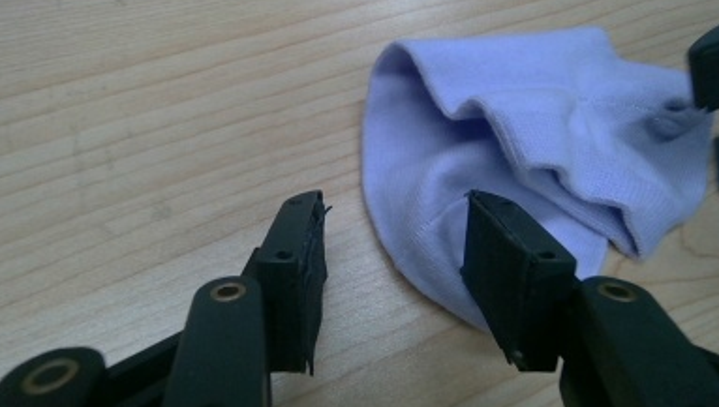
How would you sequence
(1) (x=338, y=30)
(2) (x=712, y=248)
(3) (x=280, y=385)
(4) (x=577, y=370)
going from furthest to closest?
(1) (x=338, y=30)
(2) (x=712, y=248)
(3) (x=280, y=385)
(4) (x=577, y=370)

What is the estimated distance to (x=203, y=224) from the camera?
11.8 cm

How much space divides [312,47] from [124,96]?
6.7 cm

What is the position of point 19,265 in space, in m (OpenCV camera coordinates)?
(-0.093, 0.017, 0.109)

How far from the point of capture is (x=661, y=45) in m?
0.165

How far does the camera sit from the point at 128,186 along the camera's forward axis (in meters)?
0.121

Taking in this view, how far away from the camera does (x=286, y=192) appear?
0.124 m

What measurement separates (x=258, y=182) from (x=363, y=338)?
5.6 cm

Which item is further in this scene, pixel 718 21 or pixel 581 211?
pixel 718 21

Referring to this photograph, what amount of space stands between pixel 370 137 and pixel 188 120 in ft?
0.197

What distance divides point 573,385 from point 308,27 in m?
0.142

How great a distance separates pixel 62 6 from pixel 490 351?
0.623 feet

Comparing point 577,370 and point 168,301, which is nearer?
point 577,370

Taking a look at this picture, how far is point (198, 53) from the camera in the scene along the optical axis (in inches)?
5.70

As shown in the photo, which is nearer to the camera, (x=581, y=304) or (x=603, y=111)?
(x=581, y=304)

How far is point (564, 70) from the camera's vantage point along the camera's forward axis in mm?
133

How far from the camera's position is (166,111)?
133 mm

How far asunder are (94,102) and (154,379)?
0.353 feet

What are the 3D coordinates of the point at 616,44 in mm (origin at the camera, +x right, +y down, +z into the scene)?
(103, -64, 164)

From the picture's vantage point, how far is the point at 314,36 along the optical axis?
0.153m

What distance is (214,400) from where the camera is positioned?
4.8 centimetres

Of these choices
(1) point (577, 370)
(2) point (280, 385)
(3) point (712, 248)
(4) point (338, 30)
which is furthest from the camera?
(4) point (338, 30)

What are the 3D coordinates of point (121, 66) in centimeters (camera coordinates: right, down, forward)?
(-8.3, -4.8, 14.0)
